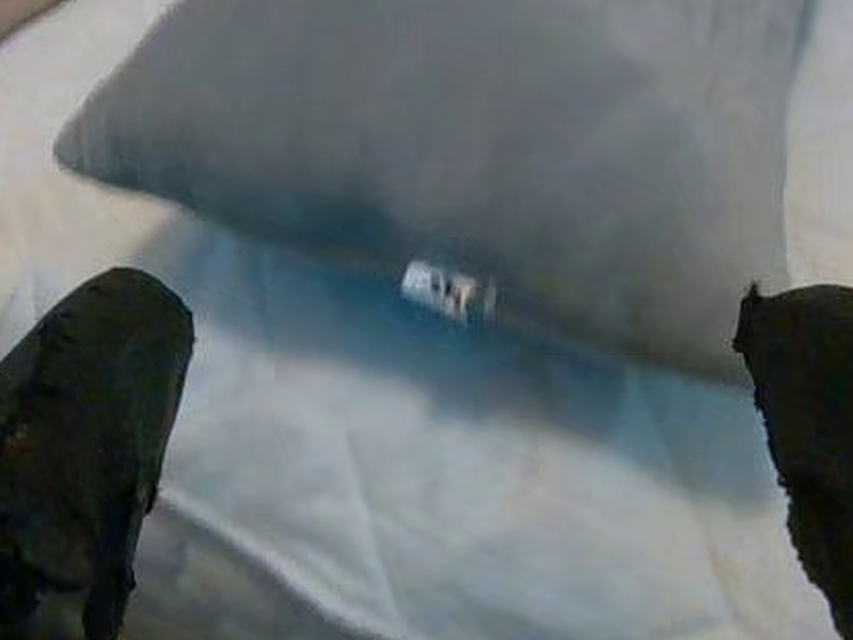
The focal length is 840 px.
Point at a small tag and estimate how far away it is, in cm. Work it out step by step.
Location: (451, 292)
Edges: (401, 277), (495, 309)
Size in pixels = √((495 - 401)² + (309 - 277)²) = 99 px
Real size ≈ 3.1 cm
Depth = focal length × real size / size in pixels = 840 × 3.1 / 99 = 26.3 cm
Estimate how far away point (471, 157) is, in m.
0.249
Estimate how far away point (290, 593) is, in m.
0.341
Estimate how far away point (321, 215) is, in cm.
26.9
